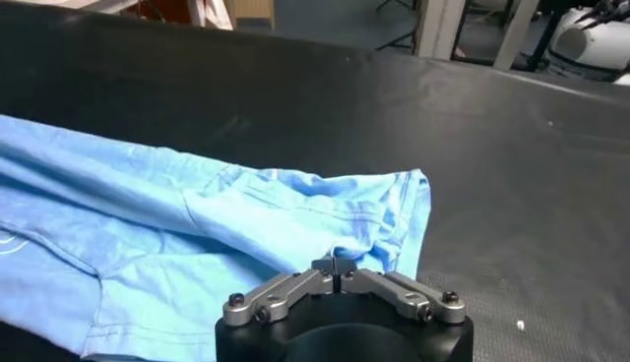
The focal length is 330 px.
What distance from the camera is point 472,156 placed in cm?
35.0

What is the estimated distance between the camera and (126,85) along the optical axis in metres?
0.453

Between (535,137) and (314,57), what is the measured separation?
1.061 ft

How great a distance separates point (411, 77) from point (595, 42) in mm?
2362

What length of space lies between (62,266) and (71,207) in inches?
2.51

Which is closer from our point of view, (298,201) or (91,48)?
(298,201)

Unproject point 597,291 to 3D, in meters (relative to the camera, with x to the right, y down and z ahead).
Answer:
(0.215, 0.081, 0.246)

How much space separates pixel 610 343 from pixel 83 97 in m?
0.601

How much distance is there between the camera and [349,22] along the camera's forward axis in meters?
2.784

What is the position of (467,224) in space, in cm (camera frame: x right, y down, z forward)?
(13.4, 3.5, 28.8)

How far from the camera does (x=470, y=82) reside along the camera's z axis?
45.7 cm

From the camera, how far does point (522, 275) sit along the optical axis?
10.01 inches

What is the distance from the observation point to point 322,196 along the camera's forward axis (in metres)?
0.299

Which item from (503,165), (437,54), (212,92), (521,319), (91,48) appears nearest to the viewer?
(521,319)

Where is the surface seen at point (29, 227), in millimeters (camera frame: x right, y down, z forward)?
(-246, 36, 274)

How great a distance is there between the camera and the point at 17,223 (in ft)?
0.905

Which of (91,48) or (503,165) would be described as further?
(91,48)

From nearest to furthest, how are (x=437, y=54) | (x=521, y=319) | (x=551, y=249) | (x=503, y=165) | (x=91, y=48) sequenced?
(x=521, y=319) → (x=551, y=249) → (x=503, y=165) → (x=91, y=48) → (x=437, y=54)

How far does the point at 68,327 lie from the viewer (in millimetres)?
221

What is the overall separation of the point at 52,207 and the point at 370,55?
45.2 cm

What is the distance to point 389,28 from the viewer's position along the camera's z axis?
2701mm

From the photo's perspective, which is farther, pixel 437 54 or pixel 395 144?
pixel 437 54

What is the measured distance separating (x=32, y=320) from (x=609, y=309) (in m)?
0.415
